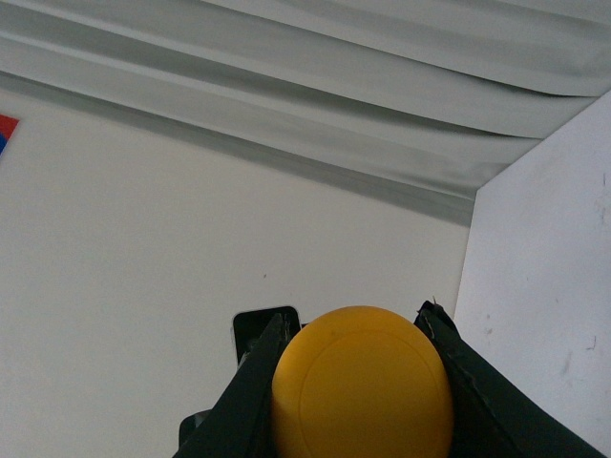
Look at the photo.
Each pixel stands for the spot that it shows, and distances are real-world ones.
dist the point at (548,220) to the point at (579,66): 9 inches
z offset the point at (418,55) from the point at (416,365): 17 inches
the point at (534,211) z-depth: 24 inches
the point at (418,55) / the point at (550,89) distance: 7 inches
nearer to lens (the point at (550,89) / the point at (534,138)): The point at (550,89)
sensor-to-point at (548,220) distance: 23 inches
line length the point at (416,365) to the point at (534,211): 26 inches
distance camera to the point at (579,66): 19 inches
